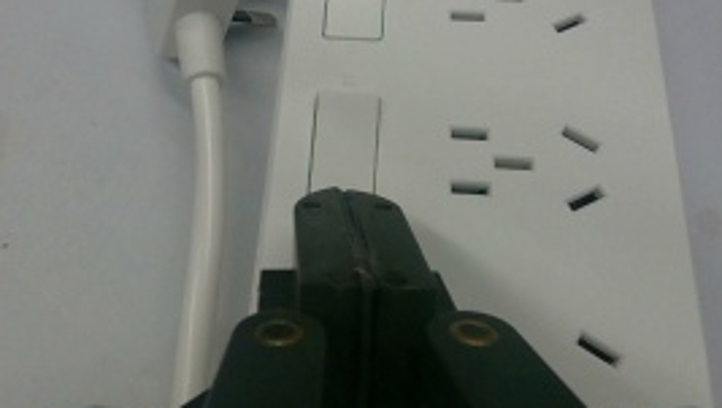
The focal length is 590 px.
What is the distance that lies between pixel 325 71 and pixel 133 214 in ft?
0.20

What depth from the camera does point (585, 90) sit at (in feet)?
0.44

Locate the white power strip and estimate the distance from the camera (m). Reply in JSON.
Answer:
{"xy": [515, 85], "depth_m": 0.134}

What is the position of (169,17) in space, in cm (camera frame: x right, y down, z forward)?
(-4.7, -4.6, 14.0)

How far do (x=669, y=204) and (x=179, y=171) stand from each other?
111 millimetres

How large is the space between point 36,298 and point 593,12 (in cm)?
14.9

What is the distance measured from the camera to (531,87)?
0.13 m

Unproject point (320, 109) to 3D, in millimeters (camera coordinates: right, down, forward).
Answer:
(-9, -21, 129)

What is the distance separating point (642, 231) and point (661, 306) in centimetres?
1.5

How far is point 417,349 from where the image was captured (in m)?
0.08

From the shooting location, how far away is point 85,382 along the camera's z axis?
0.420 feet

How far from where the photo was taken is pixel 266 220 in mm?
116

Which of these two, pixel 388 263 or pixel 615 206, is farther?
pixel 615 206

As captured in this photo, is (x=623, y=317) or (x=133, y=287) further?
(x=133, y=287)

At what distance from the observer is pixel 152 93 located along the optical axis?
157mm

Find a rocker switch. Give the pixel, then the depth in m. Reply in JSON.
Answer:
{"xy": [344, 147], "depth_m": 0.126}

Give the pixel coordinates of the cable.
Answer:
(204, 233)

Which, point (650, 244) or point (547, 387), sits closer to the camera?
point (547, 387)

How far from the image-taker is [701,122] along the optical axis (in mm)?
162

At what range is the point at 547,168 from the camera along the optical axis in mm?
127
